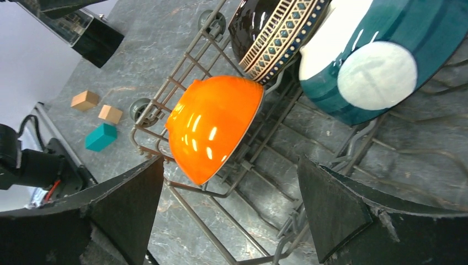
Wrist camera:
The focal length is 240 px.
Which one's nearer to the gripper jaws — the dark striped bowl near (278, 30) or the orange bowl near (212, 126)?
The orange bowl
